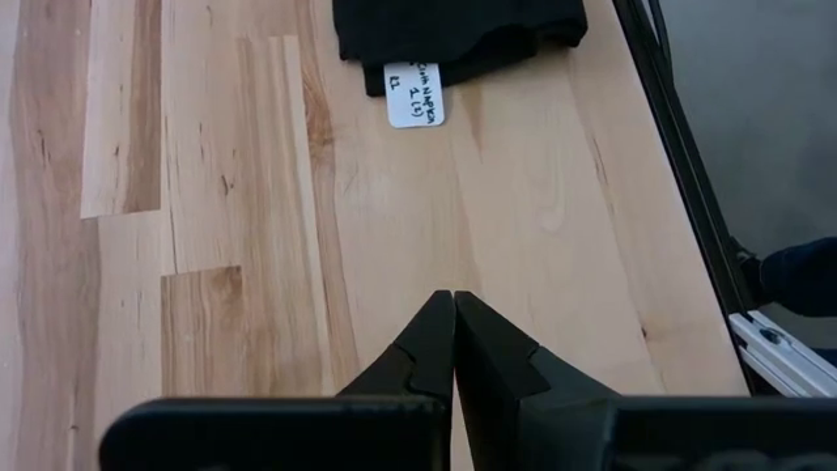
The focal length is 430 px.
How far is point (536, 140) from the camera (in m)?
0.27
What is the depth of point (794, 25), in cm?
139.5
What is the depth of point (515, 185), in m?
0.26
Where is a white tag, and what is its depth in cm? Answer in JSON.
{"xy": [411, 77], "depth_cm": 27.1}
